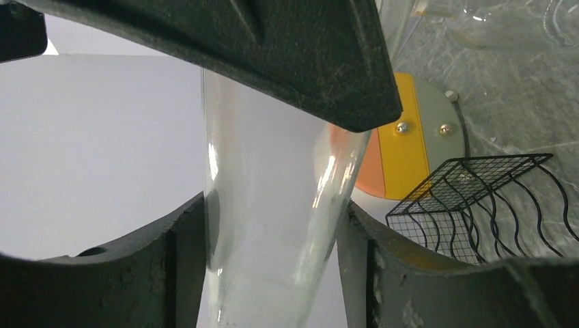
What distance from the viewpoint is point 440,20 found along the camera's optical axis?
589 millimetres

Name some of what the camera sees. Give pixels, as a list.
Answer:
- glass (273, 225)

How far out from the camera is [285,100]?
0.244 ft

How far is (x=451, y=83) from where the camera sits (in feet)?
1.841

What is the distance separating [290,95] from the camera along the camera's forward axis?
0.242 ft

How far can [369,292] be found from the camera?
0.095m

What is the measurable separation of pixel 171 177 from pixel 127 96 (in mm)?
246

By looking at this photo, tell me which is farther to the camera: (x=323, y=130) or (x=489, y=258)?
(x=489, y=258)

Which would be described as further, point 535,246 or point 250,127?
point 535,246

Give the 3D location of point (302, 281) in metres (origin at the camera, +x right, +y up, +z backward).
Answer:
(0.006, -0.048, -0.123)

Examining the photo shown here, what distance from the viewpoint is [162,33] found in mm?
69

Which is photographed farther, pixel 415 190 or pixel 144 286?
pixel 415 190

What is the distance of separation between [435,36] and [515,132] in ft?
0.937

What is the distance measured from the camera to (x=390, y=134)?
1.593 feet

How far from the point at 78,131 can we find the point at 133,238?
72.6 cm

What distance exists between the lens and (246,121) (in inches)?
3.54

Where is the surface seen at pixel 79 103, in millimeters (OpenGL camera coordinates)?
(-495, 148, -690)

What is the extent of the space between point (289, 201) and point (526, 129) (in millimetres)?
457
